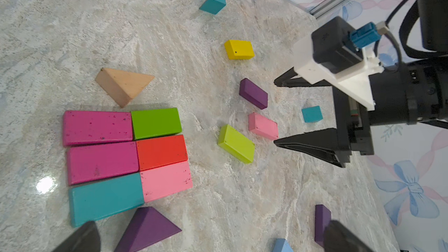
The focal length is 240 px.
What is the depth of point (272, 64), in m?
0.51
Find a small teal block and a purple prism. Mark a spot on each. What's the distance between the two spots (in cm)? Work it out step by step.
Small teal block: at (98, 200), depth ≈ 20.5 cm
Purple prism: at (149, 229), depth ≈ 21.0 cm
Gap across the image ≈ 5.1 cm
Depth gap = 21.0 − 20.5 = 0.5 cm
Total distance = √(gap across the image² + depth gap²) = √(5.1² + 0.5²) = 5.1 cm
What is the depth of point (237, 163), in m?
0.35
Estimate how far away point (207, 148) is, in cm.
32.0
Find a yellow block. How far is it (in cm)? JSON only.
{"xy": [237, 48], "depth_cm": 41.7}
